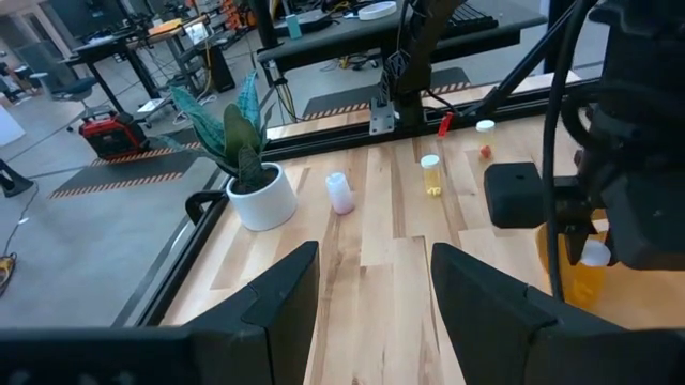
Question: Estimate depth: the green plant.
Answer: Depth: 47 centimetres.

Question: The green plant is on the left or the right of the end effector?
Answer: Pretty sure it's left.

